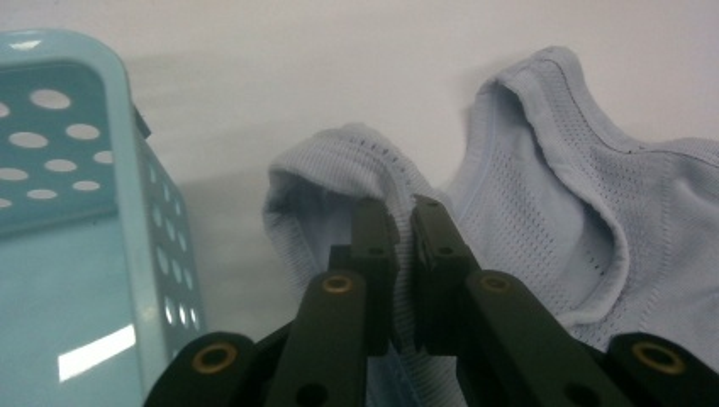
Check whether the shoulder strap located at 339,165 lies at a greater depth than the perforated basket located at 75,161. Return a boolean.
false

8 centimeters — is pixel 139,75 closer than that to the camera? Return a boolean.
false

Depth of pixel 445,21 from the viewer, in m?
Somewhere near 0.235 meters.

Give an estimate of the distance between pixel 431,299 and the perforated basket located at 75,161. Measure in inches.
roughly 5.1 inches

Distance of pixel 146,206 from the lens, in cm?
8.4 centimeters, roughly.

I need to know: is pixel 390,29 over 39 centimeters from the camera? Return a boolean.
false

